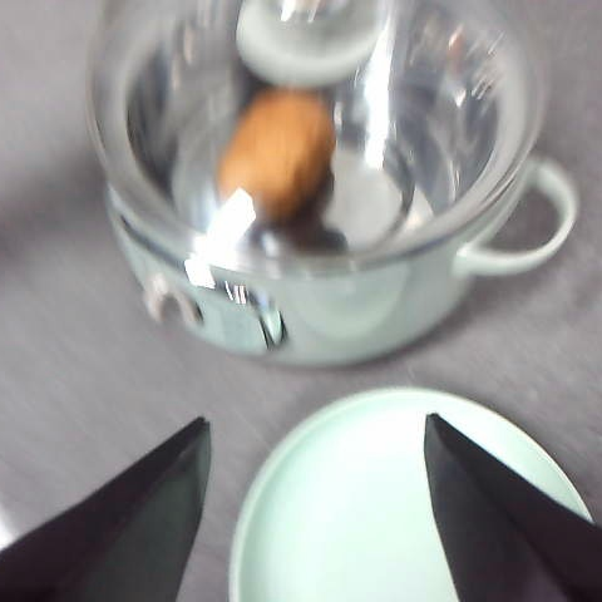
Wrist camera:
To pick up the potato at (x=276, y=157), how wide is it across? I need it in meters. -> 0.060 meters
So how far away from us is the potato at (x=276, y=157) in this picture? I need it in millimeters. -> 331 millimeters
